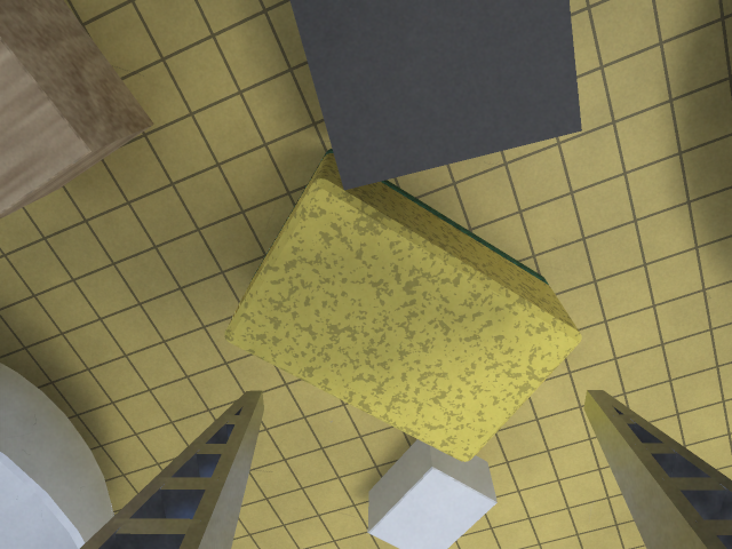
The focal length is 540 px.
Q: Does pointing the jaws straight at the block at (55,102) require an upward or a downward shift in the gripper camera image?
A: up
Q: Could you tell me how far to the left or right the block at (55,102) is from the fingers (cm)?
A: 9 cm left
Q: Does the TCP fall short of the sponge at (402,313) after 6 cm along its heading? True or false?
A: false
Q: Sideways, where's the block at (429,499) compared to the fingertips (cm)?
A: 1 cm right
